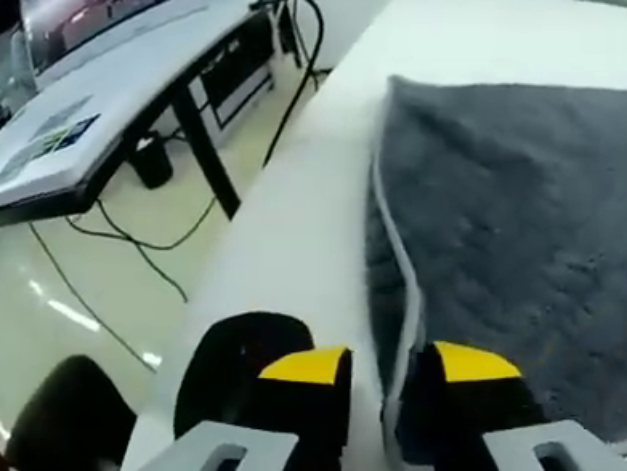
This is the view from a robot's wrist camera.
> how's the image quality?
bright but a bit blurry
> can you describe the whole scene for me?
a dark grey-blue cloth is laid out on a white surface, with a gripper's black and yellow fingertips by its left edge. off to the left there's another table with a white top and dark edges and legs. black cables trail across the shiny pale floor below it.
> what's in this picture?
a gripper with black and yellow fingers is at the edge of a dark grey-blue cloth lying on a white table.
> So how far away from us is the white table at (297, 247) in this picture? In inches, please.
7.9 inches.
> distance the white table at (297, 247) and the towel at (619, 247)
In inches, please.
7.3 inches.
